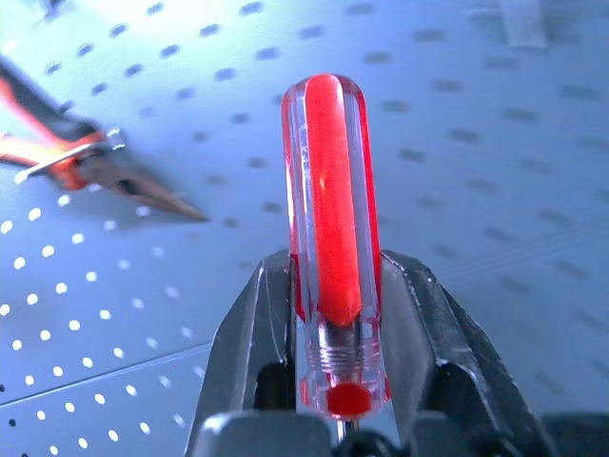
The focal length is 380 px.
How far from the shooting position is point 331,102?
0.097m

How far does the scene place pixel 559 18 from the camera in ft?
0.511

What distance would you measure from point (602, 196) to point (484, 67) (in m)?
0.076

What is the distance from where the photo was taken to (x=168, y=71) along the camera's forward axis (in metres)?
0.188

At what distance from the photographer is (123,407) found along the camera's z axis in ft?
0.702

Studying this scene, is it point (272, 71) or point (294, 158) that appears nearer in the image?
point (294, 158)

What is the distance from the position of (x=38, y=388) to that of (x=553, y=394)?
28.1 cm

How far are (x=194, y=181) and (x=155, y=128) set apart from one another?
0.034 metres

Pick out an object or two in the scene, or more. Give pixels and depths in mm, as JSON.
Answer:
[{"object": "screwdriver", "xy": [328, 200], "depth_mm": 94}]

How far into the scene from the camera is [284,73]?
178 millimetres

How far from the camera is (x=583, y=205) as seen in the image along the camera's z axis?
0.535ft

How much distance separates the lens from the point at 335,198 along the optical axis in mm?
94

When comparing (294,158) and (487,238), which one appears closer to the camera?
(294,158)

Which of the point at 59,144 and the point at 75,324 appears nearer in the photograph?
the point at 59,144

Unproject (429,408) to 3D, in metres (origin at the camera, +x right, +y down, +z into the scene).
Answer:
(0.022, 0.032, 0.066)

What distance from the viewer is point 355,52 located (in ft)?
0.563

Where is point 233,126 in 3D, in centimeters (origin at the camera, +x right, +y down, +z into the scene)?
(-3.4, -5.2, 18.5)
